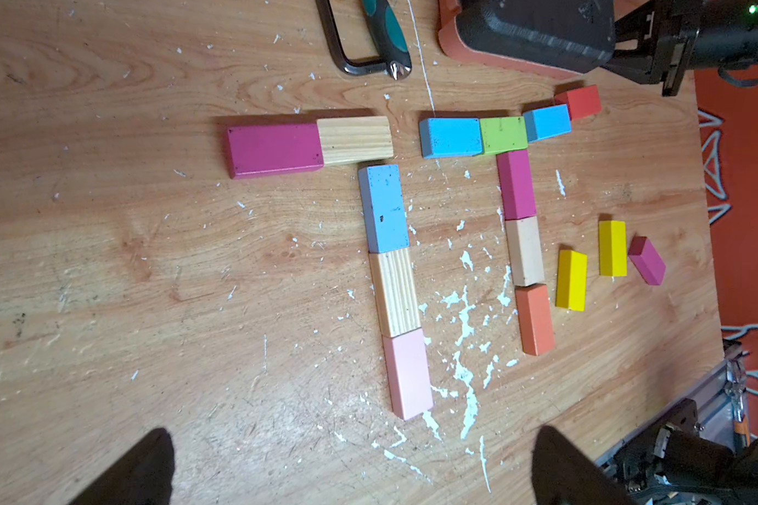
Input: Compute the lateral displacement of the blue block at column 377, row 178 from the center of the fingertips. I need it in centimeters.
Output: Approximately 1.9 centimeters right.
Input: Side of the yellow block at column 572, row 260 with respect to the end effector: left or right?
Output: Right, no doubt.
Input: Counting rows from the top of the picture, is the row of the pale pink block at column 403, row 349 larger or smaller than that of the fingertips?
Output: The row number is smaller for the pale pink block at column 403, row 349.
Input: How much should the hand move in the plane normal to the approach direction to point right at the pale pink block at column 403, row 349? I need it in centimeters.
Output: Aligning the claw with the pale pink block at column 403, row 349 in the gripper's frame takes 3.9 centimeters right and 11.0 centimeters down.
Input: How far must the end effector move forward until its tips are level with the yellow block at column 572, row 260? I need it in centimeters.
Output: Around 26.9 centimeters to go.
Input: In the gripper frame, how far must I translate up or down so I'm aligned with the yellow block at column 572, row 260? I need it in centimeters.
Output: For the arm to point straight at the yellow block at column 572, row 260, its up/down shift in the gripper frame is 10.4 centimeters down.
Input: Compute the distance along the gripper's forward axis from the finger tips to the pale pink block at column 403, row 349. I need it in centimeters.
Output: Roughly 15.2 centimeters.
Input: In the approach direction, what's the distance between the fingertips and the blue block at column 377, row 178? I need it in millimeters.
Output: 199 millimeters ahead.
